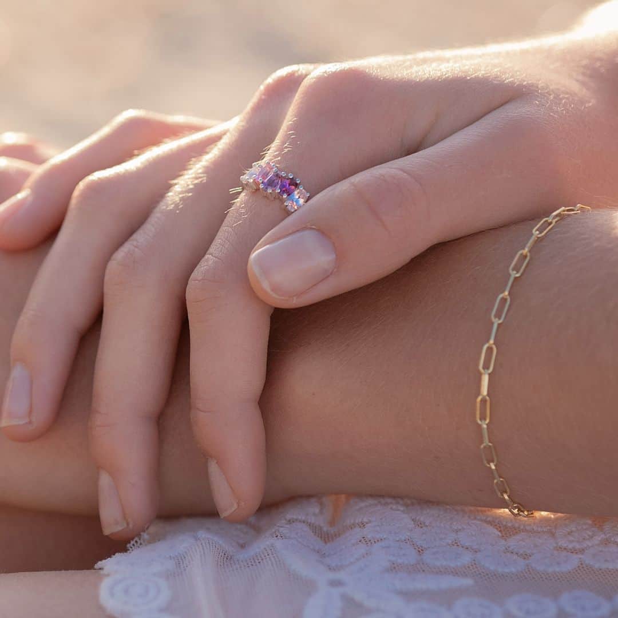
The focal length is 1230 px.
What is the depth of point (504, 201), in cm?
26.1
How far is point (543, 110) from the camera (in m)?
0.274
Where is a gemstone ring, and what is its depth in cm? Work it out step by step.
Position in the image: (276, 185)
Edges: (248, 171), (306, 200)
Size in the image = √((306 - 248)² + (200 - 171)²) = 65 px
Real size ≈ 1.4 cm
Depth = focal length × real size / size in the image = 1230 × 1.4 / 65 = 26.5 cm
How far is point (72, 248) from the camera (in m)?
0.285
